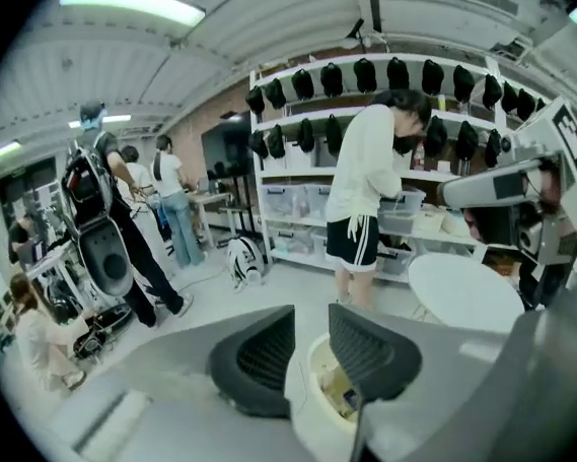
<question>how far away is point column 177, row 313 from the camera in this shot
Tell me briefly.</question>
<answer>Maybe 118 centimeters.</answer>
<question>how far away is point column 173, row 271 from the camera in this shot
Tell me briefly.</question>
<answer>Maybe 181 centimeters.</answer>
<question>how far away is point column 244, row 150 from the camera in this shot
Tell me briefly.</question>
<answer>Maybe 166 centimeters.</answer>
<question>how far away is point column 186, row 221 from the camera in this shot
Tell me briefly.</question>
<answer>Maybe 175 centimeters.</answer>
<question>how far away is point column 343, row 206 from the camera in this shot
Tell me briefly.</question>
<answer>Maybe 65 centimeters.</answer>
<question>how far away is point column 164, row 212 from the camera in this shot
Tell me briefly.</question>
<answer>Maybe 171 centimeters.</answer>
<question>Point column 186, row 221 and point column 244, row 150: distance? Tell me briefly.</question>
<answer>Just about 111 centimeters.</answer>
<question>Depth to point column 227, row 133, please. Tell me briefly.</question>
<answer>About 168 centimeters from the camera.</answer>
